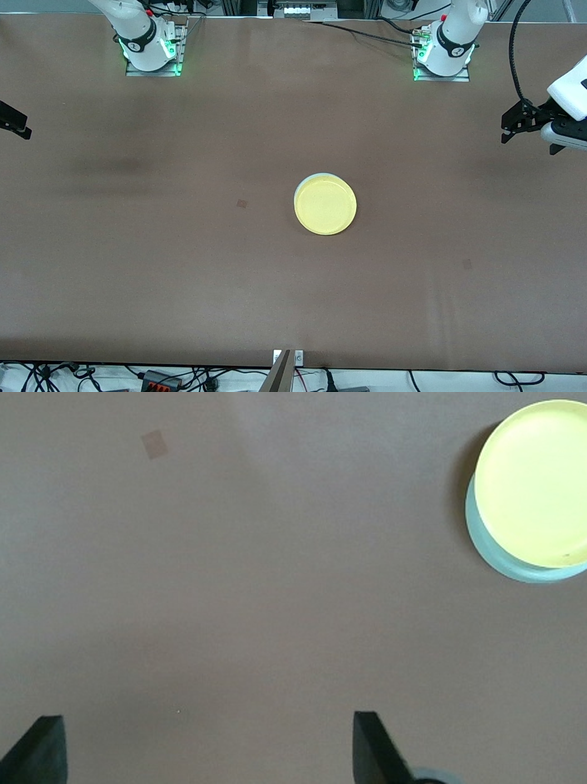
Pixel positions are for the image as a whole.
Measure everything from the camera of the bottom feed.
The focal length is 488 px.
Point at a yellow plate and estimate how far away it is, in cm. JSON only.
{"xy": [559, 480], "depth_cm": 54.0}
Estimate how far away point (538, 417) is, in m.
0.532
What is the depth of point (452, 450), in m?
0.566
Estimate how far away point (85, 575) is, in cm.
57.5
